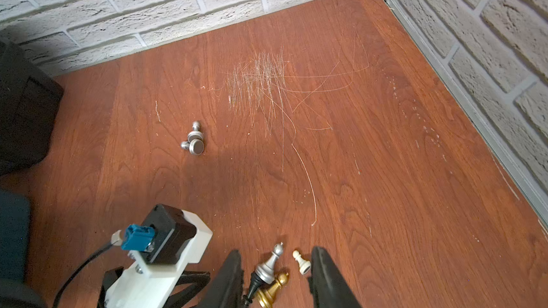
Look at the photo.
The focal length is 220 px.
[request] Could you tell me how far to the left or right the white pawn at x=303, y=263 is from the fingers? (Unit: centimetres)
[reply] Should be 2.6 cm right.
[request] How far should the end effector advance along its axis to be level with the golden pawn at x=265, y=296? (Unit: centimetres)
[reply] Close to 7.8 cm.
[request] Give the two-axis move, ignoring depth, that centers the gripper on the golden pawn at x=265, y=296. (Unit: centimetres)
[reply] Move 1.7 cm left and 16.3 cm down to align with the golden pawn at x=265, y=296.
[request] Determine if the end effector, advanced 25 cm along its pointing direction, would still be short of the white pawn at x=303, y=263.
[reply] nope
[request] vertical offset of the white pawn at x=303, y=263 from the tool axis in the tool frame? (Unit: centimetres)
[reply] Estimate: 14.7 cm down.
